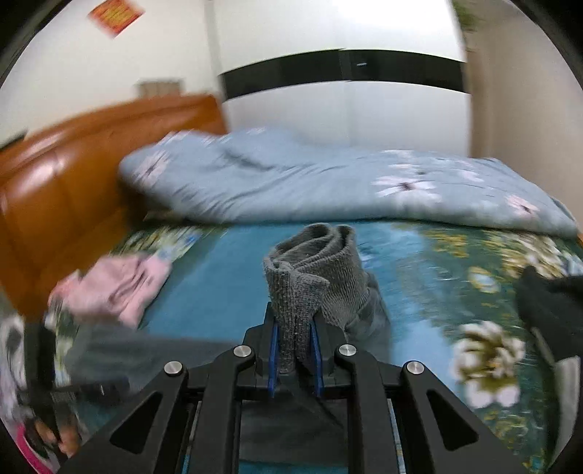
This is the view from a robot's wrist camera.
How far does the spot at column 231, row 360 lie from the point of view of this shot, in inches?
approximately 2.8 inches
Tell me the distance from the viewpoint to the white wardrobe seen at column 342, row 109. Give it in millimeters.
approximately 1382 millimeters
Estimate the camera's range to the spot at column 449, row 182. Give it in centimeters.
approximately 49.7 centimeters
